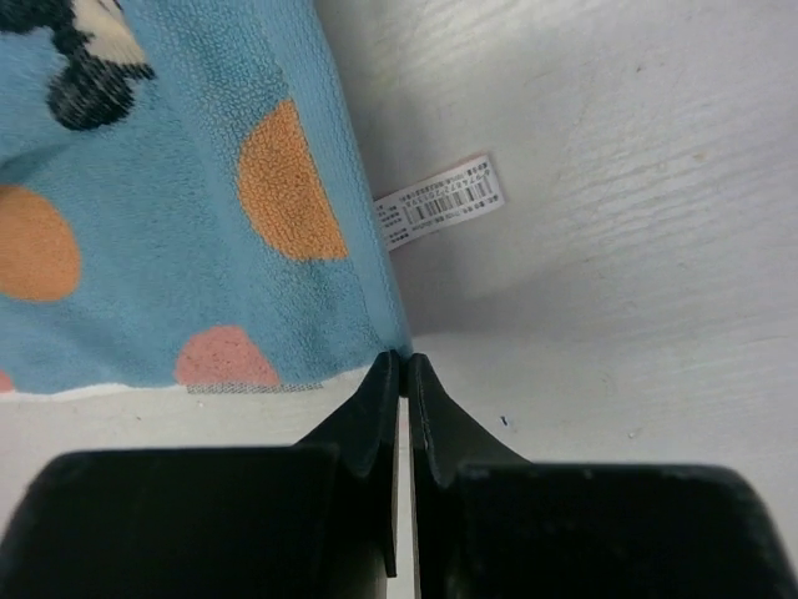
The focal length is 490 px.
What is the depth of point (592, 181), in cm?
13.1
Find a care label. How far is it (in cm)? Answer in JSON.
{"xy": [440, 201], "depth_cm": 14.2}
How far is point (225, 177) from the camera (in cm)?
14.0
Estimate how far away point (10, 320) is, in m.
0.189
